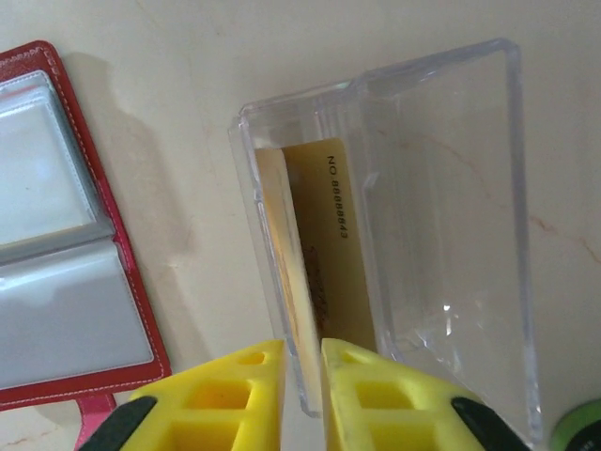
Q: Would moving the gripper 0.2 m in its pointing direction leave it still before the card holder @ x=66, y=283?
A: nope
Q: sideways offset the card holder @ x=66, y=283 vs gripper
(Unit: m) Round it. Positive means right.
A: -0.11
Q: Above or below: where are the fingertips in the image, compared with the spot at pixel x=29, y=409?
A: above
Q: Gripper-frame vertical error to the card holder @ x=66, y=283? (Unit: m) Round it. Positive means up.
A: -0.03
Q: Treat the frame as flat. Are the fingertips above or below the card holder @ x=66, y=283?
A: below
